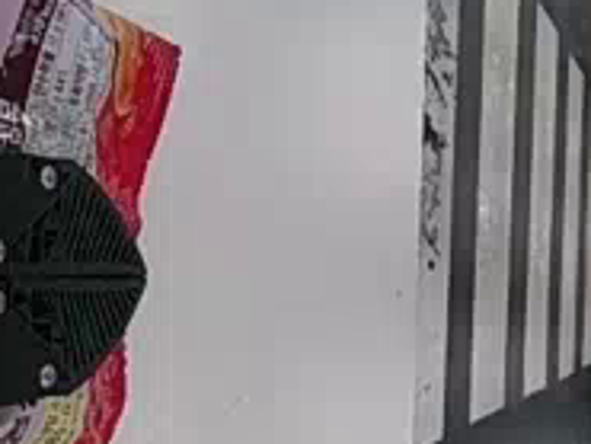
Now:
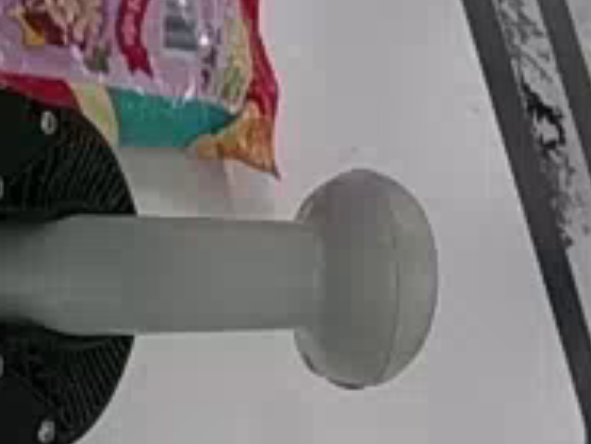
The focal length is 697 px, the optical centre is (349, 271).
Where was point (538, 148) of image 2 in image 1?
hidden
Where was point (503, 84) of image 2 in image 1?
hidden
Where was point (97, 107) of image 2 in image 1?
out of view
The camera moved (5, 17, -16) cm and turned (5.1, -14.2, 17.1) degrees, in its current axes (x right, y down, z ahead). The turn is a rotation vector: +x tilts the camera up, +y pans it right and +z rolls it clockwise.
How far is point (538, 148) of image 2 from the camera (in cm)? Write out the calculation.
In image 1: hidden, so can't triangulate
Estimated depth ≈ 248.5 cm
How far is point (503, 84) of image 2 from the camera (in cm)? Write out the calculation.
In image 1: hidden, so can't triangulate
Estimated depth ≈ 242.2 cm
